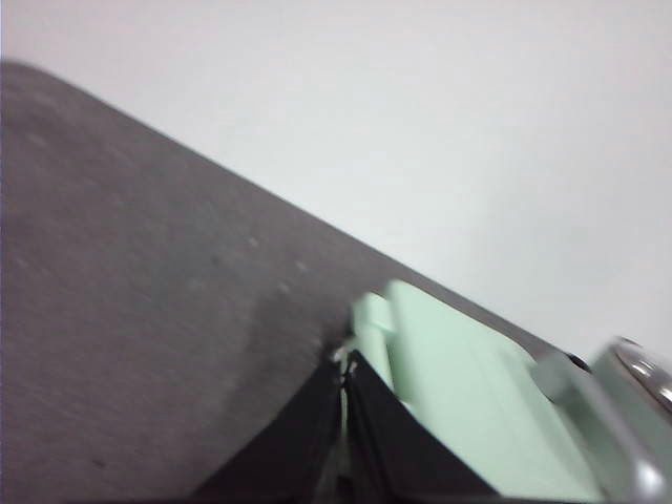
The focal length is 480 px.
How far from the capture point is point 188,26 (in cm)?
63.4

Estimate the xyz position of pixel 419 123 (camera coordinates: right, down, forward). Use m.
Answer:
(0.110, -0.188, 0.694)

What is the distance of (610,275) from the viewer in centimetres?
80.2

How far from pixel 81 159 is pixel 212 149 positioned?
227 millimetres

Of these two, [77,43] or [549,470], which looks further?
[77,43]

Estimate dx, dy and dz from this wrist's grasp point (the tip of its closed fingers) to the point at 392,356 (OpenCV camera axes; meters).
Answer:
(0.034, 0.047, 0.226)

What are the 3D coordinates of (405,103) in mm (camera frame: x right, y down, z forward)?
(88, -213, 683)

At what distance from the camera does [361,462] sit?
107 mm

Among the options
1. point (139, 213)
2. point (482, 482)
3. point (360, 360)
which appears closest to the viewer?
point (482, 482)

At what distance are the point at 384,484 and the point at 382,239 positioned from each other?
27.53 inches

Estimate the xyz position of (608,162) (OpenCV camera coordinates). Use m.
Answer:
(0.399, -0.136, 0.723)

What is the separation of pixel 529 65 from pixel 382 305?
1.528ft

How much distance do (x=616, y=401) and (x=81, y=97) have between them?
0.697 m

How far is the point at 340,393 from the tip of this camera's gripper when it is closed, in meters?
0.016

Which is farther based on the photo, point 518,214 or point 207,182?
point 518,214

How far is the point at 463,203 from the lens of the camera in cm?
74.5

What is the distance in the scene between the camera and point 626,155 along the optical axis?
720 millimetres

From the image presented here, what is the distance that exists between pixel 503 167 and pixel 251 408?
21.69 inches

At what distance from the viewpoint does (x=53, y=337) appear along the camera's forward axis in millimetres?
289

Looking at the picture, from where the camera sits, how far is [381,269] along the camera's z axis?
703mm

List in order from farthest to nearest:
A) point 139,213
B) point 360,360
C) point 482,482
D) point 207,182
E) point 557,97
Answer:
point 557,97 → point 207,182 → point 139,213 → point 360,360 → point 482,482

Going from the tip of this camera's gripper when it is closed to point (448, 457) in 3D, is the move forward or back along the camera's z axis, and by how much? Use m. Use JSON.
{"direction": "back", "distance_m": 0.046}

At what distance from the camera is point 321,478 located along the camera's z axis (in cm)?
9.0

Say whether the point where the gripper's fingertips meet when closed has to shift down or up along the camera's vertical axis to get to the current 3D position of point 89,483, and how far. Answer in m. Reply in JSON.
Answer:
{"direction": "down", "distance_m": 0.082}

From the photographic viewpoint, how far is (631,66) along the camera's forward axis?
2.194 feet

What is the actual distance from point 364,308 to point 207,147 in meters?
0.424

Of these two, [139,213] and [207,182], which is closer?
[139,213]
